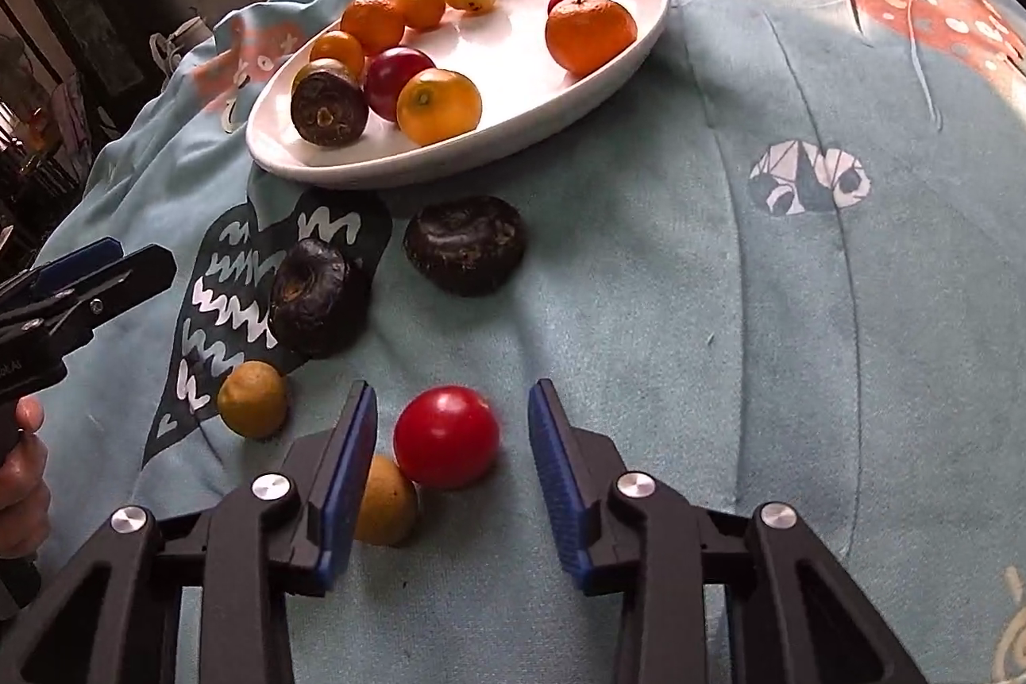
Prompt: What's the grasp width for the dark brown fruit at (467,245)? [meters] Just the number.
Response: 0.041

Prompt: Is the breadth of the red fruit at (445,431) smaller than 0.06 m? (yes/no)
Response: yes

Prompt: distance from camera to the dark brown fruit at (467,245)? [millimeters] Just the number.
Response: 164

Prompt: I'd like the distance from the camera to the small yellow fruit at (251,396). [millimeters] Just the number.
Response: 159

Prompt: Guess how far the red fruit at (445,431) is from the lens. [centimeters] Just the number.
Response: 12.3

